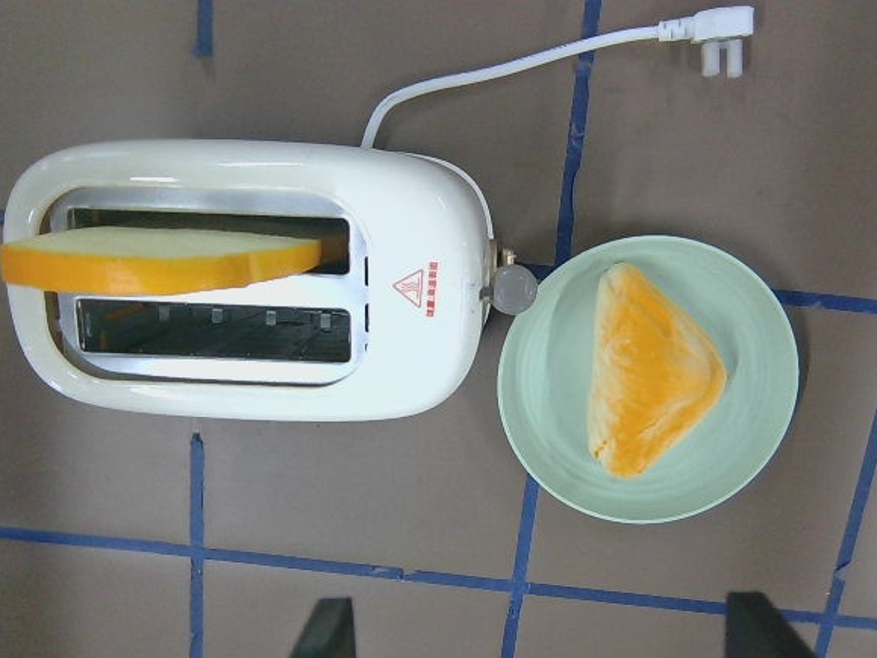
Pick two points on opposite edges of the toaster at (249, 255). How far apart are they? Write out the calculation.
Real size ≈ 12.8 cm
Edge pixels: (244, 416), (254, 141)
Size in the image = √((254 - 244)² + (416 - 141)²) = 275 px
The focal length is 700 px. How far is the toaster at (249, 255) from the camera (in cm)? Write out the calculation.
Distance = focal length · real size / size in the image = 700 · 12.8 / 275 = 32.6 cm
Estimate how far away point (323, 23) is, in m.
0.440
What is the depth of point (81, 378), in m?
0.330
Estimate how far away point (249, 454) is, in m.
0.511
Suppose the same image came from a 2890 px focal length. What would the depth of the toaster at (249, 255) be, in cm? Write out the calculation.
Distance = focal length · real size / size in the image = 2890 · 12.8 / 275 = 134.5 cm
